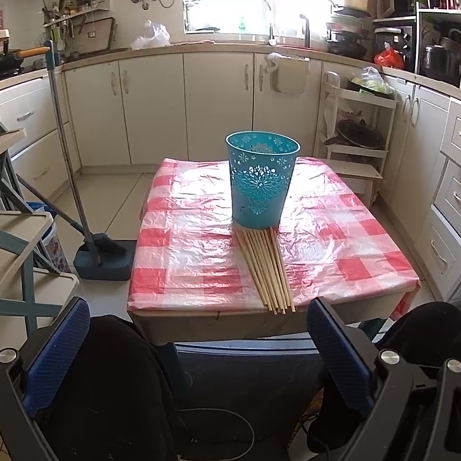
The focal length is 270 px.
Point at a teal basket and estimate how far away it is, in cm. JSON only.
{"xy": [262, 159], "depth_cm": 44.0}
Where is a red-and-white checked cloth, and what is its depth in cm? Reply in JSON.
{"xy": [340, 256], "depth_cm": 45.0}
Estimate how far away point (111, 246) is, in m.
1.02
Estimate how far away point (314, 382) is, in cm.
64.1
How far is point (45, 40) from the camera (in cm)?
154.9
